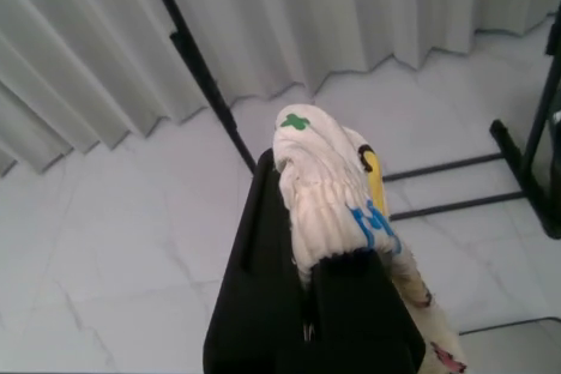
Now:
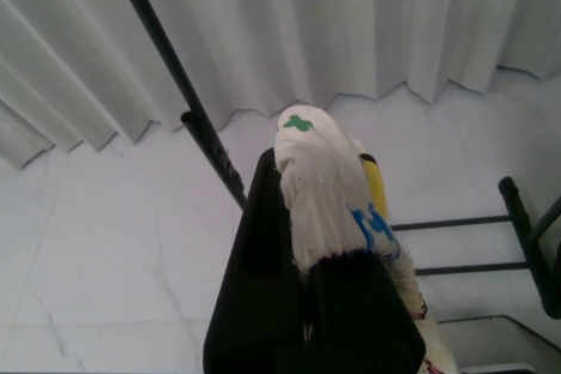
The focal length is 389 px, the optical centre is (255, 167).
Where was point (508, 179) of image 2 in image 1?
[497, 121]
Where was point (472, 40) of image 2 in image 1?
[446, 2]
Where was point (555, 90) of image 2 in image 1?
[535, 44]
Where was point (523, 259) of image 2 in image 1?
[518, 189]
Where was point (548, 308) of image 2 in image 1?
[548, 230]
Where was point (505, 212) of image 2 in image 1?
[497, 150]
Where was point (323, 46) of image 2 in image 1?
[309, 23]
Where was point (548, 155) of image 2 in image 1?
[534, 99]
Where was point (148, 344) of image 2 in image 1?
[161, 309]
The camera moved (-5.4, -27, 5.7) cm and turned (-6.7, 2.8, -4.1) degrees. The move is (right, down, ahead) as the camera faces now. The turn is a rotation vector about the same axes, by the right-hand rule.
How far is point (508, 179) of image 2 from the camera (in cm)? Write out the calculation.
Match in image 1: (497, 121)
Lens distortion: small
Without the rotation = (497, 121) rotated by (6.7, -2.8, 4.1) degrees = (480, 93)
Parallax in y = 93 - 179 = -86 px
Pixels from centre = 93 - 167 = -74 px
Depth = (focal length * move down - pixels from centre * move ahead) / parallax = (389 * (-27) - (-74) * 5.7) / (-86) = (-10503 - (-421.8)) / (-86) = -10081.2 / (-86) = 117.2 cm
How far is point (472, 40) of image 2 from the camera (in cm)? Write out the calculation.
Match in image 1: (446, 2)
Lens distortion: small
Without the rotation = (446, 2) rotated by (6.7, -2.8, 4.1) degrees = (446, -36)
Parallax in y = -36 - 40 = -76 px
Pixels from centre = -36 - 167 = -203 px
Depth = (focal length * move down - pixels from centre * move ahead) / parallax = (389 * (-27) - (-203) * 5.7) / (-76) = (-10503 - (-1157.1)) / (-76) = -9345.9 / (-76) = 123.0 cm
